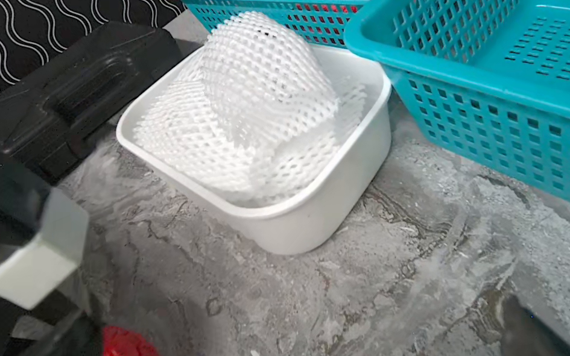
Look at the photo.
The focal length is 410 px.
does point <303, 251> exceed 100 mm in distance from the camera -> yes
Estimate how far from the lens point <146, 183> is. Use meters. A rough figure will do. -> Depth: 0.42 m.
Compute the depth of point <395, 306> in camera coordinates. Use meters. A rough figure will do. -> Roughly 0.26 m from the viewpoint.
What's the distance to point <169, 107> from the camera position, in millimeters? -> I'd say 332 mm.
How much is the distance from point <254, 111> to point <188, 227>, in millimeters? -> approx 129 mm
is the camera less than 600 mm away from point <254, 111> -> yes
